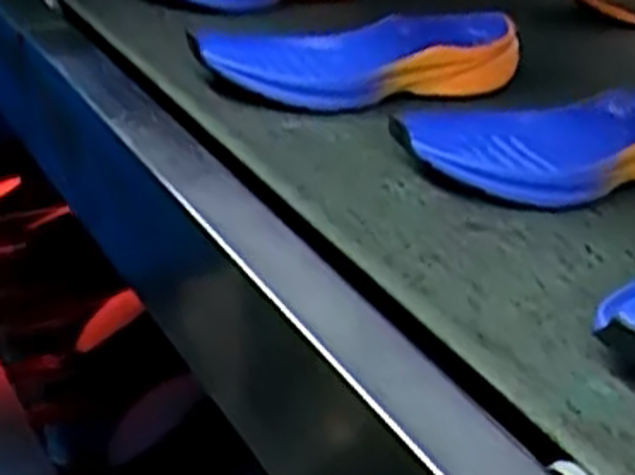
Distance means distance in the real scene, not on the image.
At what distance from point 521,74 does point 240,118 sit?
233mm

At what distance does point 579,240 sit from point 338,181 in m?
0.15

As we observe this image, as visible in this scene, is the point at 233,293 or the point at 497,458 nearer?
the point at 497,458

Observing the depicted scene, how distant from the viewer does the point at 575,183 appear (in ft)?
2.03

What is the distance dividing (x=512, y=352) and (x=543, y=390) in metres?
0.03

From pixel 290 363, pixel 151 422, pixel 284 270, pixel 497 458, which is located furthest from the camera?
pixel 290 363

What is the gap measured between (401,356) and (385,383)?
0.068 ft

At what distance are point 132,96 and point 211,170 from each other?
0.356ft

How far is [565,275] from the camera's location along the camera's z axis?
1.776ft

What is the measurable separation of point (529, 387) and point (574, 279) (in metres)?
0.11

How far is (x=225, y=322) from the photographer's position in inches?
49.28

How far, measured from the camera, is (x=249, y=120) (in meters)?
0.73

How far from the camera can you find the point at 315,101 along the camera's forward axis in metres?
0.73

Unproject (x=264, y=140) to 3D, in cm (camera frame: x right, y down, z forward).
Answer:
(-3.5, -6.4, 70.0)

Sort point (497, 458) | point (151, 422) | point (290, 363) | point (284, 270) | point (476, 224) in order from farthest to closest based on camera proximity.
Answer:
1. point (290, 363)
2. point (151, 422)
3. point (476, 224)
4. point (284, 270)
5. point (497, 458)

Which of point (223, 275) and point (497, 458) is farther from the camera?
point (223, 275)

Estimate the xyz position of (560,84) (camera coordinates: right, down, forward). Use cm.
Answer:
(19.3, -12.2, 83.8)

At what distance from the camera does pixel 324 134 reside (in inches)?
27.51

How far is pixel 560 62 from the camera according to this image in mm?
865

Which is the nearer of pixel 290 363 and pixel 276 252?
pixel 276 252

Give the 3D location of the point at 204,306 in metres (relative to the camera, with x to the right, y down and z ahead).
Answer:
(-0.131, 0.080, 1.239)

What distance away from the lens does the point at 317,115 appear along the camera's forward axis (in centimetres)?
73.3

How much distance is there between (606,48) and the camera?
0.93 m
